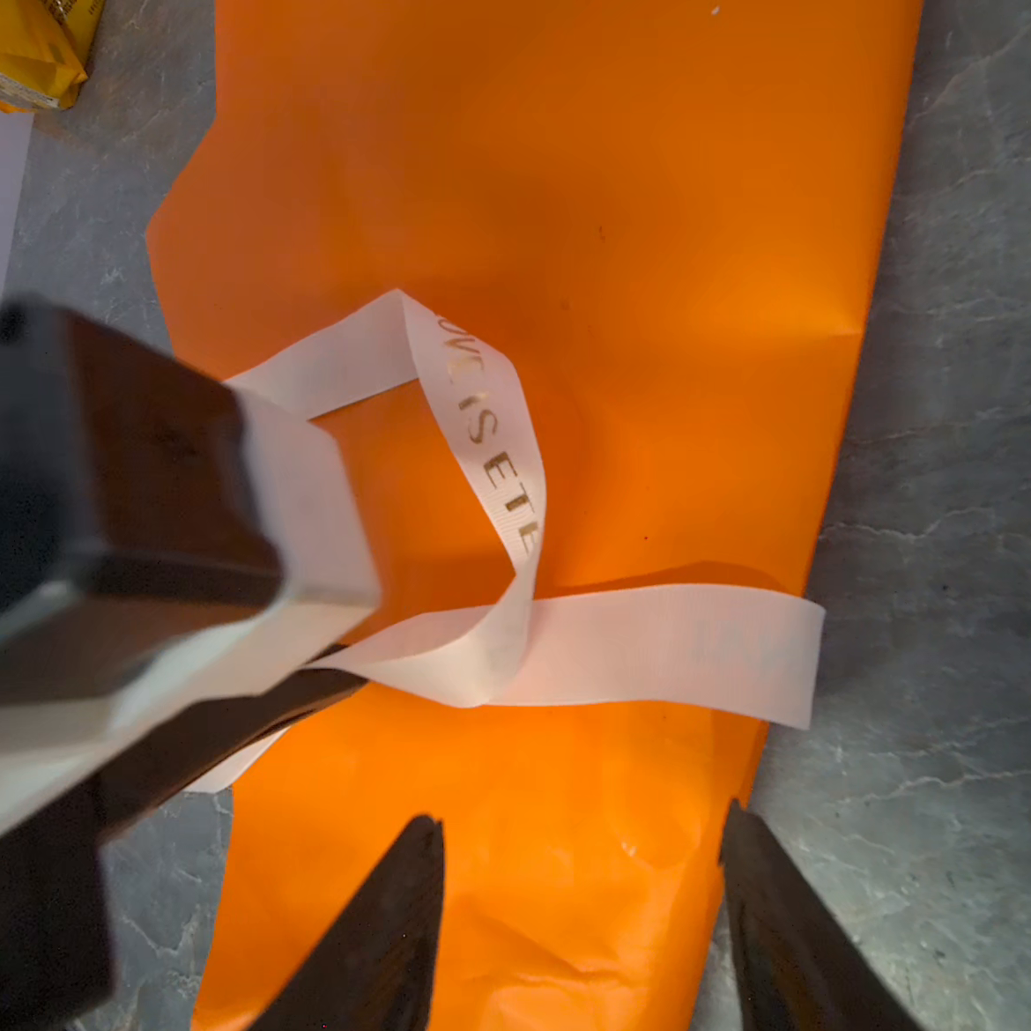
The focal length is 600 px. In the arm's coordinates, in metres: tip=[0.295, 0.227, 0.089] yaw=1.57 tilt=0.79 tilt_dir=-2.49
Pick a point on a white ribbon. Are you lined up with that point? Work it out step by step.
White ribbon: pixel (642, 641)
Going straight down, the gripper lands at: (690, 769)
Error right in the picture: about -0.010 m
Error up in the picture: about 0.027 m
Picture right, in the arm's axes = (cos(yaw), sin(yaw)) = (cos(1.57), sin(1.57)) = (0.001, 1.000)
Picture up, in the arm's axes = (-sin(yaw), cos(yaw)) = (-1.000, 0.001)
Move = error right * picture right + error up * picture up = -0.010 * (0.001, 1.000) + 0.027 * (-1.000, 0.001) = (-0.027, -0.010) m
Target = tip + move = (0.295, 0.227) + (-0.027, -0.010) = (0.268, 0.217) m
Distance to move = sqrt((-0.027)^2 + (-0.010)^2) = 0.029 m
Lined up (within 0.02 m)? 0.029 >= 0.02, so no
